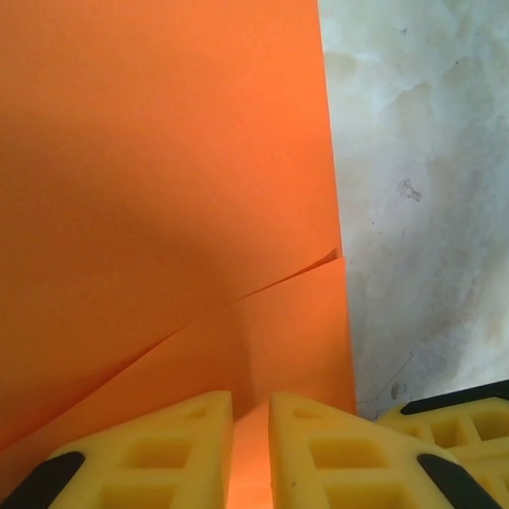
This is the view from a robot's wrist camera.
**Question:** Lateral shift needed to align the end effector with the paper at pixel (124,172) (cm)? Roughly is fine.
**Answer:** Left by 2 cm

